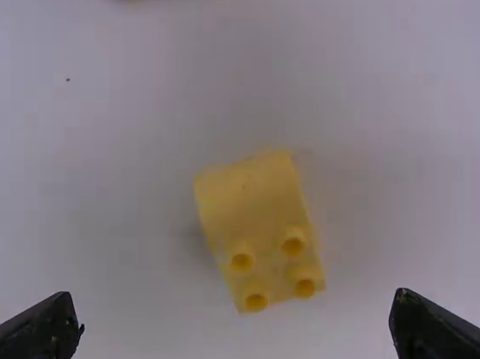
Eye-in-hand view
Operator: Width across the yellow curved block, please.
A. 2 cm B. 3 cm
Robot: B
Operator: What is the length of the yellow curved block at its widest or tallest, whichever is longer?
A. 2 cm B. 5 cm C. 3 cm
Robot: B
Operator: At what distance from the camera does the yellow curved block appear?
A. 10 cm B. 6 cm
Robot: A
